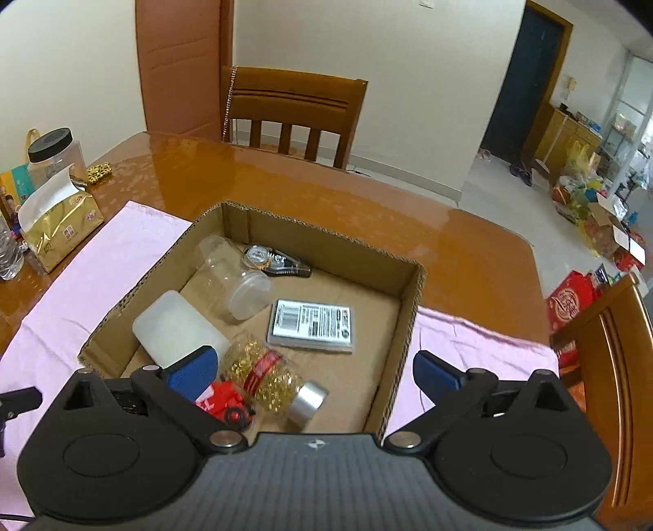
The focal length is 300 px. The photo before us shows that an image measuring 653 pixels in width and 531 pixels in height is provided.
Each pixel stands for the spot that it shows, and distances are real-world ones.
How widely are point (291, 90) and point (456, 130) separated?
56.87 inches

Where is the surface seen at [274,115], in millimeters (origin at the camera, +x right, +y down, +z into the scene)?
(-112, -441, 723)

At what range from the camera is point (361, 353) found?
305 mm

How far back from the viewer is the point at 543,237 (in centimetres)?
189.4

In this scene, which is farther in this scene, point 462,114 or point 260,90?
point 462,114

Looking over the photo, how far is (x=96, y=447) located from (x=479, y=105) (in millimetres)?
2081

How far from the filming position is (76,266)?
1.128 ft

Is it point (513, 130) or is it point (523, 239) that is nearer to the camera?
point (523, 239)

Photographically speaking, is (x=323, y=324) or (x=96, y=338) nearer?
(x=96, y=338)

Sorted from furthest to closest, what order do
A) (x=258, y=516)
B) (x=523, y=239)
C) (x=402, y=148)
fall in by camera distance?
1. (x=402, y=148)
2. (x=523, y=239)
3. (x=258, y=516)

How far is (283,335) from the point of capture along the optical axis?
293 millimetres

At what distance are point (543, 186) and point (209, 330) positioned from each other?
364.5cm

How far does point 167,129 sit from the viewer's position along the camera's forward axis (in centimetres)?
150.4

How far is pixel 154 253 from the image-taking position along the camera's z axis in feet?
1.227

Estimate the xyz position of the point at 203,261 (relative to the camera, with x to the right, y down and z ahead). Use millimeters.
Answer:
(-121, -20, 310)

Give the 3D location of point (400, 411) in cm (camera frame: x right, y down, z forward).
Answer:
(8.6, 13.3, 28.0)

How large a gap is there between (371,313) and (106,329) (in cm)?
27.7

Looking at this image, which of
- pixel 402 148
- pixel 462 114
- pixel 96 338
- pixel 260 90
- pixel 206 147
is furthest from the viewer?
pixel 402 148

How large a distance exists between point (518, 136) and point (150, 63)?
3.802 metres

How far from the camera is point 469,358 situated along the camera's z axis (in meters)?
0.322

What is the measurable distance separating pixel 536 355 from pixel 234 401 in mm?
381

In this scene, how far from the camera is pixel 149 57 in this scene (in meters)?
1.073

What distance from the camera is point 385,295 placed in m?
0.359
